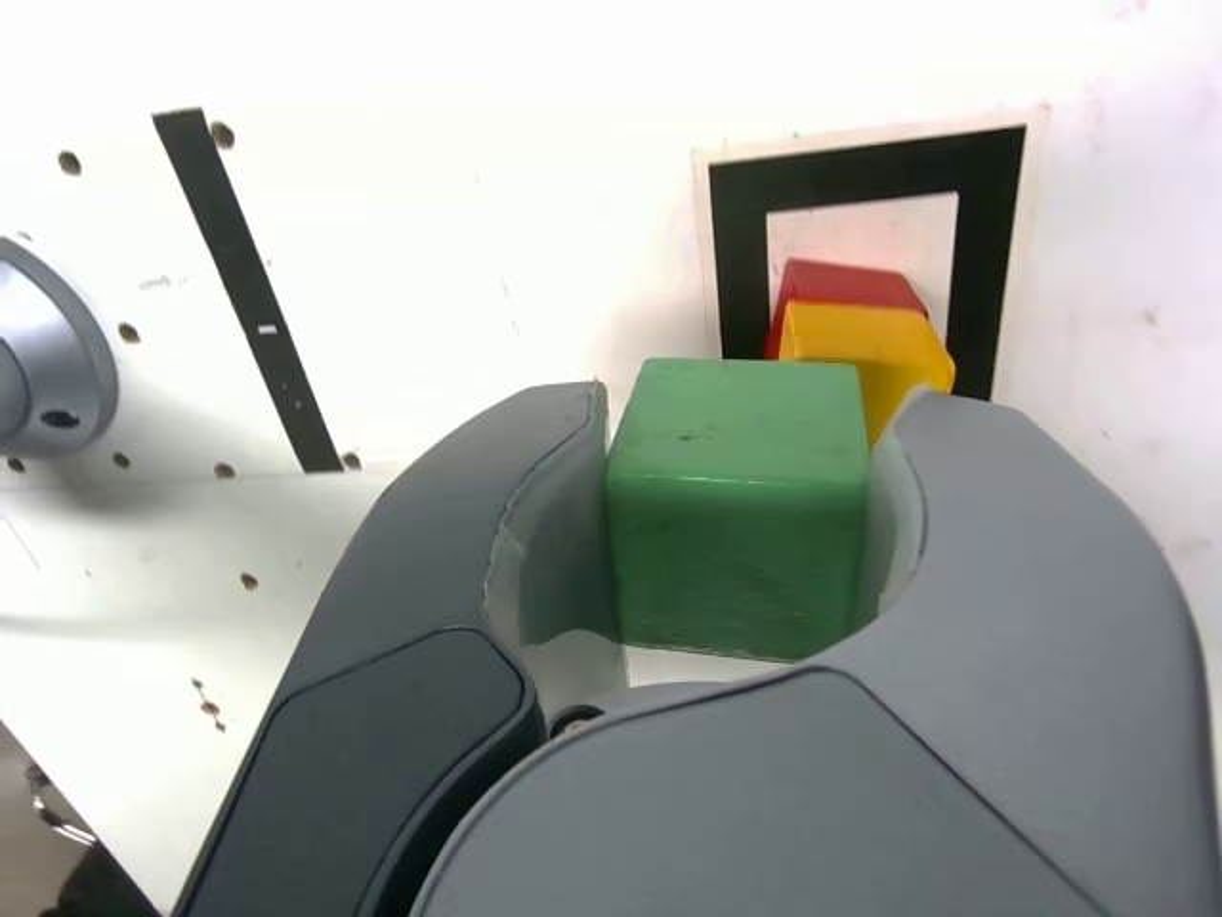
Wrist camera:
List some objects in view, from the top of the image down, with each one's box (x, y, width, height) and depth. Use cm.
- silver metal cylinder: [0, 237, 118, 221]; 30.4 cm
- red cube: [766, 258, 162, 101]; 24.2 cm
- yellow cube: [779, 302, 176, 141]; 19.5 cm

